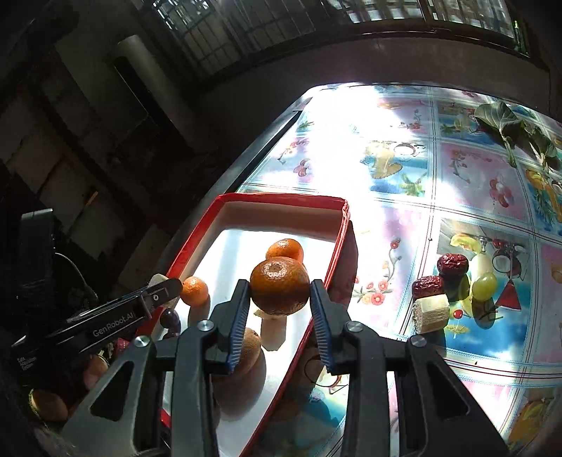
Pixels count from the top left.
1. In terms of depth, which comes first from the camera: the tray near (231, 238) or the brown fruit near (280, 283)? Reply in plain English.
In this photo, of the tray near (231, 238) and the brown fruit near (280, 283), the one closer to the camera is the brown fruit.
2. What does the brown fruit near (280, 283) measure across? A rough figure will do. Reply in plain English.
Width-wise, the brown fruit near (280, 283) comes in at 3 centimetres.
